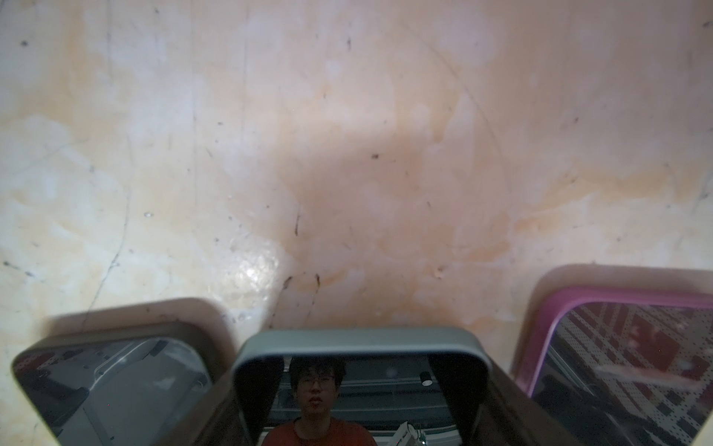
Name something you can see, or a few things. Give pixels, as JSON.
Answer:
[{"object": "grey-edged phone", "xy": [358, 339]}]

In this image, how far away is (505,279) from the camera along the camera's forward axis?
8.9 cm

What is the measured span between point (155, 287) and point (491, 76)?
129 millimetres

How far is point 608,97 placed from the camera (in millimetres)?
74

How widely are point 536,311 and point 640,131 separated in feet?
0.207

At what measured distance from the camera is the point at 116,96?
7.3 cm

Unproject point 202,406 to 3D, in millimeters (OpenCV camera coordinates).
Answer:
(-41, 45, 64)

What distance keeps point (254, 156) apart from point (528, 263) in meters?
0.099

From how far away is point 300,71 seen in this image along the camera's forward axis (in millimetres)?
72

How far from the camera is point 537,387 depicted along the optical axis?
9.0 cm

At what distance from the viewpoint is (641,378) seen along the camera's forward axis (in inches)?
3.49

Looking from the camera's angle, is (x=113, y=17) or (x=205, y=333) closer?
(x=113, y=17)

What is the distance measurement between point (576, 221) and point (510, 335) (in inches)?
1.78

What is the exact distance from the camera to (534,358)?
89mm

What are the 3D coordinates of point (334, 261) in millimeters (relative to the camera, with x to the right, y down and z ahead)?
(-9, 14, 87)

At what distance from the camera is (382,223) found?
3.29 inches
